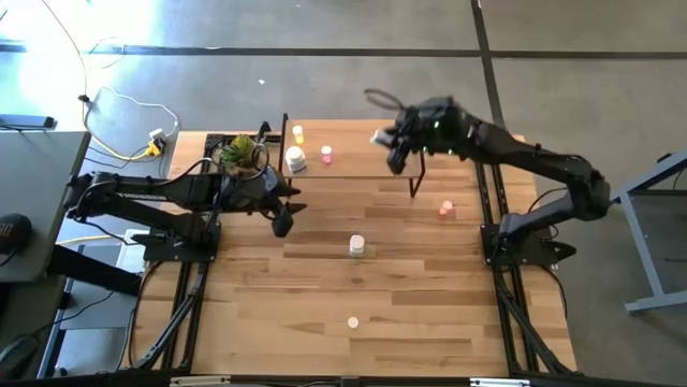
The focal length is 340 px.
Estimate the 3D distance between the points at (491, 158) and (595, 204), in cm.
21.0
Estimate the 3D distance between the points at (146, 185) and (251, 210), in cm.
21.5
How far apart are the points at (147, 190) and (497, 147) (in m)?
0.70
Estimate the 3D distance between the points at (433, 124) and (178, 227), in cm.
67.9
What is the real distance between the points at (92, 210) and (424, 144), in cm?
70.3
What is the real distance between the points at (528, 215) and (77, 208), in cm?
102.4
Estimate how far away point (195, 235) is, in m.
0.91
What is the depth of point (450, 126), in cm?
66.2
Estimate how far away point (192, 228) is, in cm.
90.9
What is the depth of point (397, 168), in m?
0.75
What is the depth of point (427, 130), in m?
0.74
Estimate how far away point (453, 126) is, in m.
0.67
